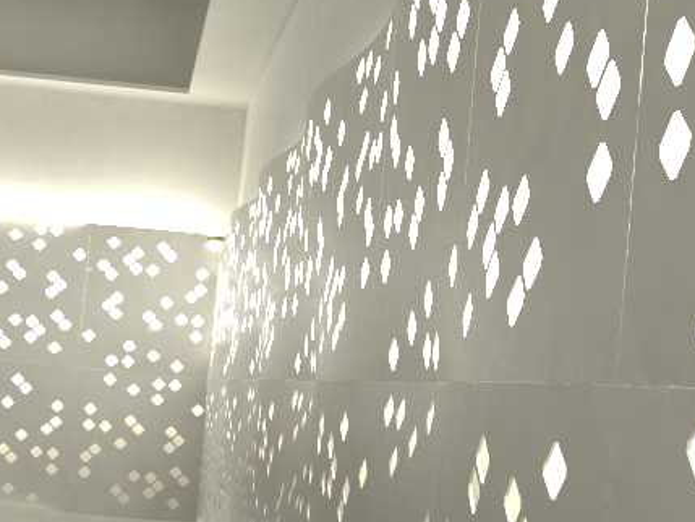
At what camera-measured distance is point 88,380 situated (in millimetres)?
6380

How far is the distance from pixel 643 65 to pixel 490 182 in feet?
1.49

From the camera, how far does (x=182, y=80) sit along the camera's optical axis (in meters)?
6.69

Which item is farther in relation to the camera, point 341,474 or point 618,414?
point 341,474

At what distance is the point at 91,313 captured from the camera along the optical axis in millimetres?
6401

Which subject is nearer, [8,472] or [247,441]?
[247,441]

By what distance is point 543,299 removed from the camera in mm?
1360

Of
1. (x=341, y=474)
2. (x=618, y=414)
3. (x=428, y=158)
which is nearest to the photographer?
(x=618, y=414)

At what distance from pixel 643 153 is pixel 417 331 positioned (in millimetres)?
918

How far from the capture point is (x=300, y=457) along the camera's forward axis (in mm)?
3135

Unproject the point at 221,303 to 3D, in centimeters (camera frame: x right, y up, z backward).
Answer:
(-54, -18, -615)

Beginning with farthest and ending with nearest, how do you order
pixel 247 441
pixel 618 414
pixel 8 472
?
pixel 8 472, pixel 247 441, pixel 618 414

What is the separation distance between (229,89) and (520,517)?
16.7 ft

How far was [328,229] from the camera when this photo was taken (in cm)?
299

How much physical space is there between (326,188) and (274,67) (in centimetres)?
247

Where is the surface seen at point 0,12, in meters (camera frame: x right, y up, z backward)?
(-1.60, 1.15, -6.59)

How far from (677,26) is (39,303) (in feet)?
18.0

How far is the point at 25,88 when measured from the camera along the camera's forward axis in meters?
6.58

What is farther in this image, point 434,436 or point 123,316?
point 123,316

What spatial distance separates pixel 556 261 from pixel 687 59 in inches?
8.2

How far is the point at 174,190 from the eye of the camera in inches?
262

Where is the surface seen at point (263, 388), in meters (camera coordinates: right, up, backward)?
(-0.22, -0.34, -3.78)

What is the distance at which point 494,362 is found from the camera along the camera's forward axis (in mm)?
1478
